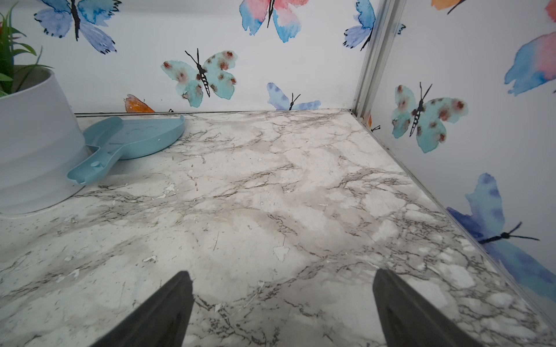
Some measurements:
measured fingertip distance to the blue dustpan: 14 inches.
